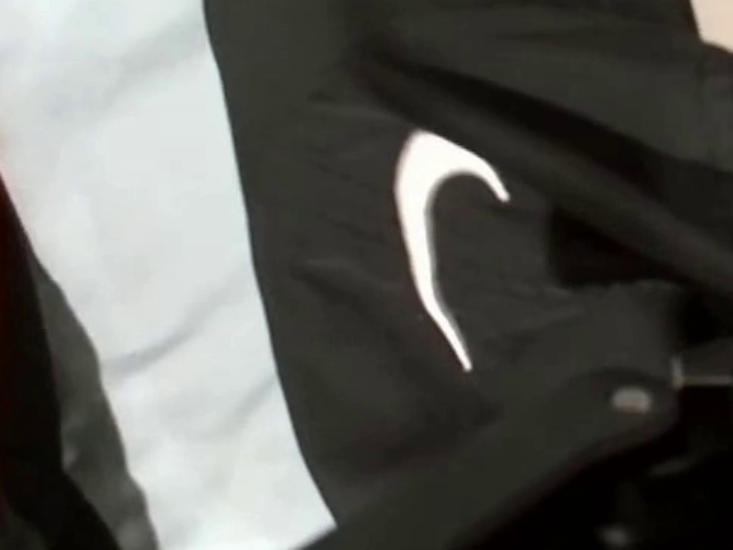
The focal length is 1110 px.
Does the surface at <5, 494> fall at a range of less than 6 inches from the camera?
no

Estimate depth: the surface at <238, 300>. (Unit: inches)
12

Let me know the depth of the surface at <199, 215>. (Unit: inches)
12

